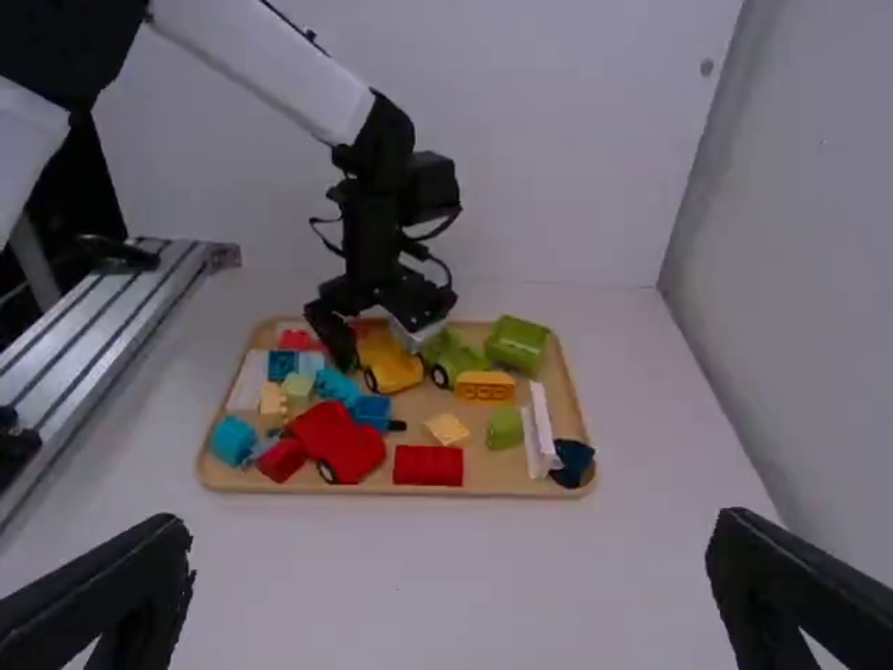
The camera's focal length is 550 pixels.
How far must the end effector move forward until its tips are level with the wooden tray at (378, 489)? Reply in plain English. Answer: About 31.7 cm along the axis.
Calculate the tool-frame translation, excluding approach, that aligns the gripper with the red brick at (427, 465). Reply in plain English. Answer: It's 2.1 cm left and 25.0 cm down in the gripper's frame.
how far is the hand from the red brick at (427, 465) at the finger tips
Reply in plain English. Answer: 41.7 cm.
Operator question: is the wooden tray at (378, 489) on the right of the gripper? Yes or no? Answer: no
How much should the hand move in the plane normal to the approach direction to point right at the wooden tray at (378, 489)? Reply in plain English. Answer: It's 6.5 cm left and 26.4 cm down.
